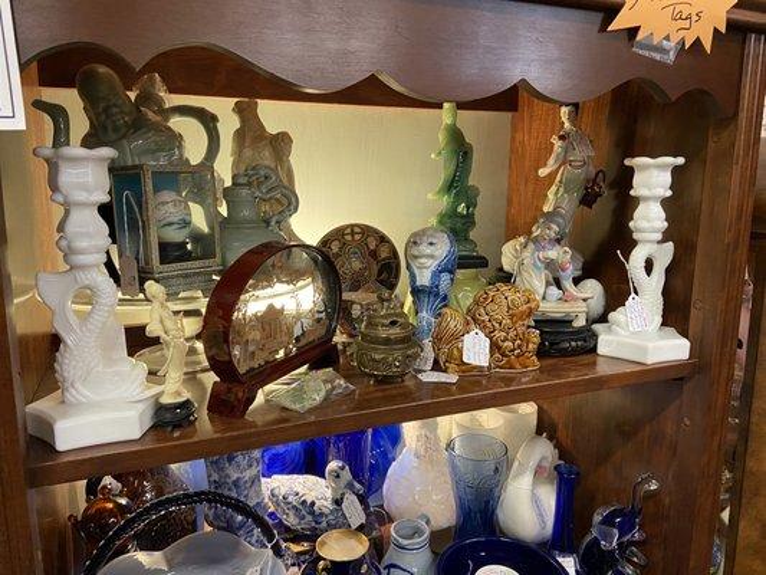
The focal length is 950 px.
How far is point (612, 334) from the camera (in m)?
0.980
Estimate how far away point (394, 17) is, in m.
0.779
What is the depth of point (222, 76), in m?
1.037
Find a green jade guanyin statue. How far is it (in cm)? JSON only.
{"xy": [459, 207], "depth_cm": 105.1}
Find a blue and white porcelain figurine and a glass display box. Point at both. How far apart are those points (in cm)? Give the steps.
Blue and white porcelain figurine: pixel (430, 275), depth ≈ 95.8 cm
Glass display box: pixel (165, 226), depth ≈ 86.2 cm
Offset in the image plane ≈ 24.8 cm
Depth offset = 95.8 - 86.2 = 9.6 cm
Straight-line distance = √(offset in the image plane² + depth offset²) = √(24.8² + 9.6²) = 26.6 cm
